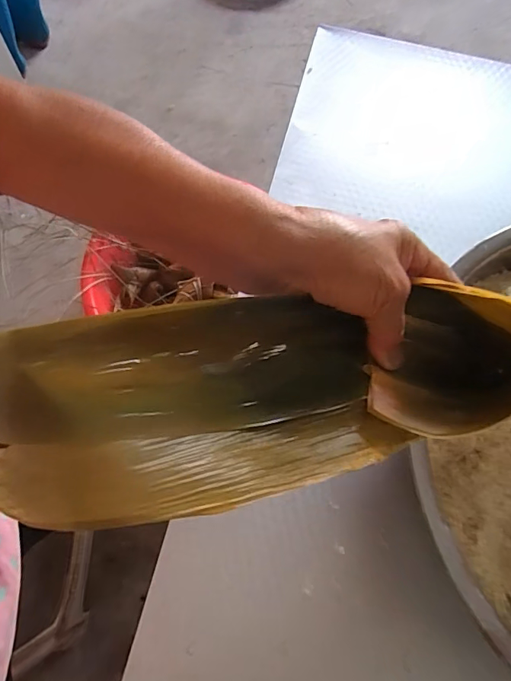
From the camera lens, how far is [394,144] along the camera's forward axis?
524 millimetres

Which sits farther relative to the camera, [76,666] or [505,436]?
[76,666]

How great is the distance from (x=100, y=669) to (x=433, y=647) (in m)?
0.658

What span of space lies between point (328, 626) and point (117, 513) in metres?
0.297

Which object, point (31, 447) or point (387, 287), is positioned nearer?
point (31, 447)

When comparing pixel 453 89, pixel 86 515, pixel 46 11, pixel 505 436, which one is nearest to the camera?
pixel 86 515

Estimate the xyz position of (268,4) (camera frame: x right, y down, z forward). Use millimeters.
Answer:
(38, -1067, 1281)

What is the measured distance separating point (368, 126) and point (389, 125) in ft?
0.077

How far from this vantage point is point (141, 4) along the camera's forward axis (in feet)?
3.892

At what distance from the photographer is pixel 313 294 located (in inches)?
9.61

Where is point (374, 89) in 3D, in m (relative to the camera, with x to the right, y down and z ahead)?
(0.146, -0.321, 0.544)

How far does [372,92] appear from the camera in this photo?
0.543 meters

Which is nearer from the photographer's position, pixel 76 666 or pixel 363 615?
pixel 363 615

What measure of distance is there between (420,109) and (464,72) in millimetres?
81

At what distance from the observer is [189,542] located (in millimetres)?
410

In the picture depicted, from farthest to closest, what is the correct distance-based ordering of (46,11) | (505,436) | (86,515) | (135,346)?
(46,11) → (505,436) → (135,346) → (86,515)

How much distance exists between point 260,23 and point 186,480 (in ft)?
4.760

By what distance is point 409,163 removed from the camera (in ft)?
1.714

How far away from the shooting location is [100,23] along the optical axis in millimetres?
1171

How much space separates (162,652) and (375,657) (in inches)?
6.52

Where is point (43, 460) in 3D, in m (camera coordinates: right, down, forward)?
(-0.084, 0.045, 0.175)

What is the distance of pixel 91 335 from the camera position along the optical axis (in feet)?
0.591

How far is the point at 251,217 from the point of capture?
216 millimetres
